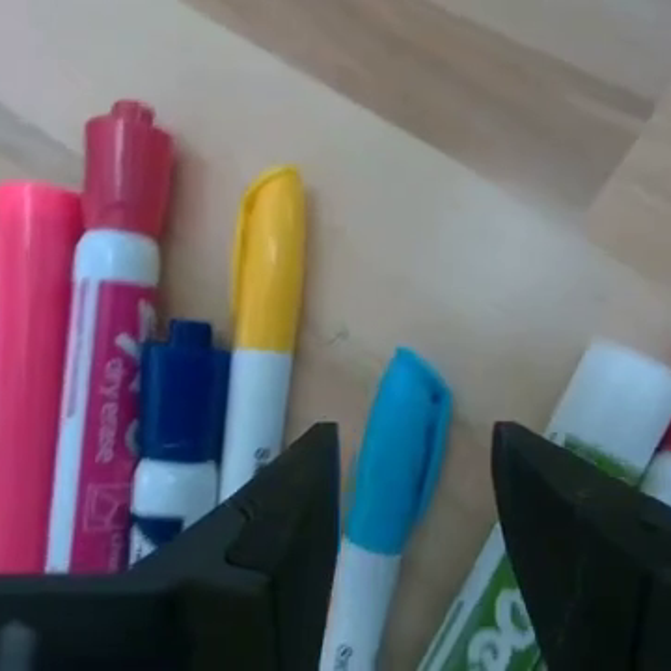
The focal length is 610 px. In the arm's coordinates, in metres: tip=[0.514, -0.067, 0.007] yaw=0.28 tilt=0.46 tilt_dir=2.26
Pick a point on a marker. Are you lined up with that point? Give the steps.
Marker: pixel (271, 222)
Spot straight below the gripper: (420, 437)
Gap right in the picture ≈ -0.030 m
Gap up in the picture ≈ 0.043 m
Picture right, in the arm's axes = (cos(yaw), sin(yaw)) = (cos(0.28), sin(0.28)) = (0.961, 0.276)
Picture up, in the arm's axes = (-sin(yaw), cos(yaw)) = (-0.276, 0.961)
Move = gap right · picture right + gap up · picture up = -0.030 · (0.961, 0.276) + 0.043 · (-0.276, 0.961) = (-0.041, 0.033) m
New position = tip + move = (0.514, -0.067) + (-0.041, 0.033) = (0.473, -0.034) m
Distance to move = √((-0.041)² + 0.033²) = 0.053 m
Lined up (within 0.02 m)? 0.053 ≥ 0.02, so no
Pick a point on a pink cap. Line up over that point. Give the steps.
Pink cap: pixel (129, 146)
Spot straight below the gripper: (420, 437)
Gap right in the picture ≈ -0.060 m
Gap up in the picture ≈ 0.059 m
Picture right, in the arm's axes = (cos(yaw), sin(yaw)) = (cos(0.28), sin(0.28)) = (0.961, 0.276)
Picture up, in the arm's axes = (-sin(yaw), cos(yaw)) = (-0.276, 0.961)
Move = gap right · picture right + gap up · picture up = -0.060 · (0.961, 0.276) + 0.059 · (-0.276, 0.961) = (-0.074, 0.040) m
New position = tip + move = (0.514, -0.067) + (-0.074, 0.040) = (0.440, -0.027) m
Distance to move = √((-0.074)² + 0.040²) = 0.084 m
Lined up before moving (within 0.02 m)? 0.084 ≥ 0.02, so no
